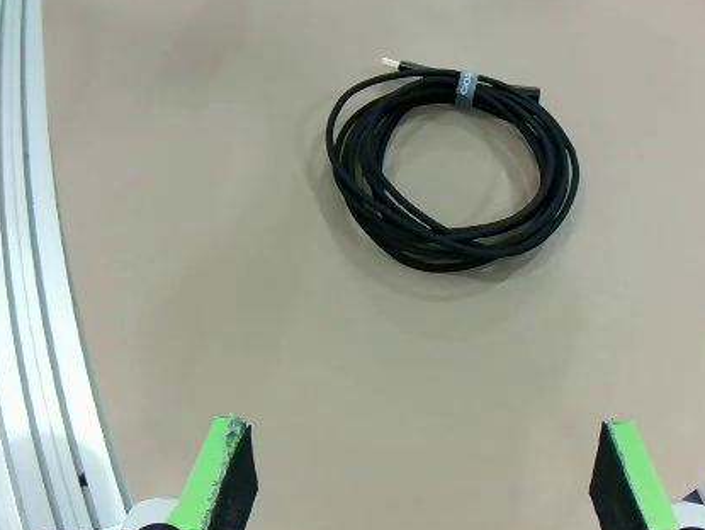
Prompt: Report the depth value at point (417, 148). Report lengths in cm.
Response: Somewhere near 36.4 cm.

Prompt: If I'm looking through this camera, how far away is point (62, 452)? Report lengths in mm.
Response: It's about 417 mm away.

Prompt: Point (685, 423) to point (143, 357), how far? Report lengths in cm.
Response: Somewhere around 29.2 cm.

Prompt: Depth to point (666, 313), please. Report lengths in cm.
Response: It's roughly 32.0 cm from the lens.

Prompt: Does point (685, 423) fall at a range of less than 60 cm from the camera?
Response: Yes

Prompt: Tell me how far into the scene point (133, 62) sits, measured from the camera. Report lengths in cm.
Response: 39.2 cm, roughly.

